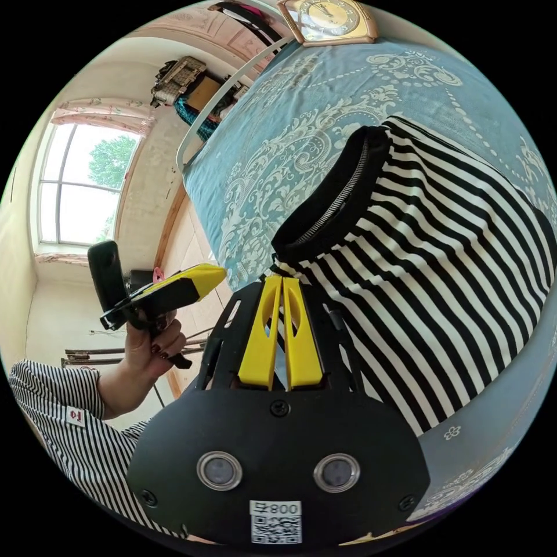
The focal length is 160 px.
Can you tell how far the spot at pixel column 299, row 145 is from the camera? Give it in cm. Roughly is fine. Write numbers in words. twenty-three centimetres
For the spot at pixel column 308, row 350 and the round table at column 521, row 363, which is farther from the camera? not in the image
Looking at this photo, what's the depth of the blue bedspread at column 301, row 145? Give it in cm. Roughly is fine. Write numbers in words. twenty-three centimetres
